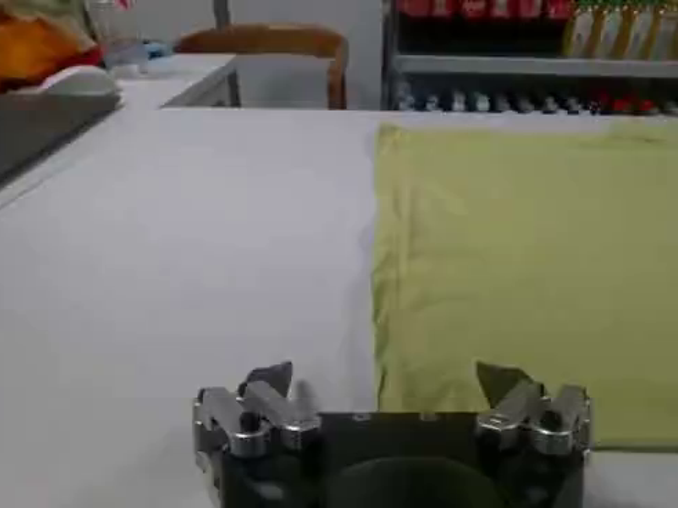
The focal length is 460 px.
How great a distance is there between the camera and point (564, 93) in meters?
1.433

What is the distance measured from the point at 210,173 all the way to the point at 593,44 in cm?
118.6

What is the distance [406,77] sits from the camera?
149.4 cm

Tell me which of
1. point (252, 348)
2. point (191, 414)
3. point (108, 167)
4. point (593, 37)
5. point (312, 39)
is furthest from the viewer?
point (312, 39)

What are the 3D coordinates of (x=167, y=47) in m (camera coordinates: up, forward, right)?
(0.432, 0.970, -0.357)

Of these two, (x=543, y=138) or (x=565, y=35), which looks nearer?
(x=543, y=138)

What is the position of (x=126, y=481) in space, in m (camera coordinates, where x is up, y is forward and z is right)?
(-0.096, 0.193, -0.089)

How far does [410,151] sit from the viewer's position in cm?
49.1

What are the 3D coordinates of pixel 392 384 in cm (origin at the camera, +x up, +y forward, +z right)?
(-6.6, 22.9, 2.8)

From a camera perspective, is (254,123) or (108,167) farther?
(254,123)

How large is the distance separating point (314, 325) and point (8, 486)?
0.507 feet

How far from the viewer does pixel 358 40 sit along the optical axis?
174.9cm

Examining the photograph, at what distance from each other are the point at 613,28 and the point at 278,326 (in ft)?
4.352

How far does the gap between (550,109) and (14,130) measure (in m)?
1.301

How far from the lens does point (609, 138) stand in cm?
51.2

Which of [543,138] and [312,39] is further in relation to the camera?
[312,39]

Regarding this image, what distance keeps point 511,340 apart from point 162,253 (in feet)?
0.814

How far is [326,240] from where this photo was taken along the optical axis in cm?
34.7

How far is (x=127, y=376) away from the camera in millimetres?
242

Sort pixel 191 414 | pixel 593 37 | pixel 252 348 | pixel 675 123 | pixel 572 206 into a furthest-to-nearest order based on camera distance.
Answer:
pixel 593 37 > pixel 675 123 > pixel 572 206 > pixel 252 348 > pixel 191 414

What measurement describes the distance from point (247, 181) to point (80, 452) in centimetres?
28.5

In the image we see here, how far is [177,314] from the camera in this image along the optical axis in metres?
0.282

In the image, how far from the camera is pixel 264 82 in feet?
6.231
